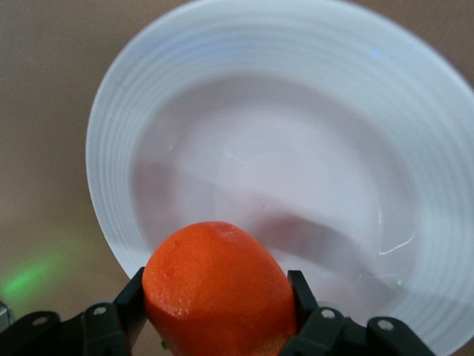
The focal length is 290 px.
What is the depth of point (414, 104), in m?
0.106
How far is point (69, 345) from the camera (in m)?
0.101
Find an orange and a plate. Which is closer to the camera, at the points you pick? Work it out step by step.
Orange: at (219, 300), depth ≈ 11.3 cm
Plate: at (301, 122), depth ≈ 13.7 cm
Depths: 11.3 < 13.7
Closer to the camera: orange
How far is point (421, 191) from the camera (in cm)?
12.2
